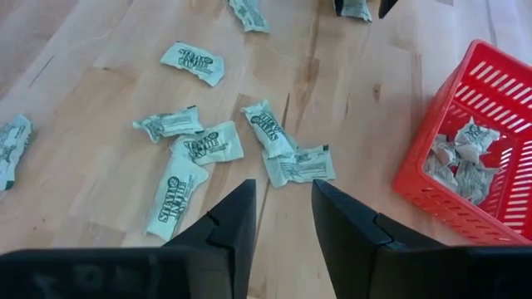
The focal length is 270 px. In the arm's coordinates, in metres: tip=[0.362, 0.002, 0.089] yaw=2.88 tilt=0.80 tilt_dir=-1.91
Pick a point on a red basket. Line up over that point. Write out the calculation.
Red basket: at (485, 92)
Where the gripper would land: (267, 230)
Error right in the image ≈ 0.200 m
Error up in the image ≈ 0.123 m
Image right, in the arm's axes = (cos(yaw), sin(yaw)) = (cos(2.88), sin(2.88)) = (-0.966, 0.259)
Image up, in the arm's axes = (-sin(yaw), cos(yaw)) = (-0.259, -0.966)
Move = error right × image right + error up × image up = 0.200 × (-0.966, 0.259) + 0.123 × (-0.259, -0.966) = (-0.225, -0.067) m
New position = tip + move = (0.362, 0.002) + (-0.225, -0.067) = (0.137, -0.065) m
Length of the move = √((-0.225)² + (-0.067)²) = 0.235 m
Lined up before the move (within 0.02 m)? 0.235 ≥ 0.02, so no
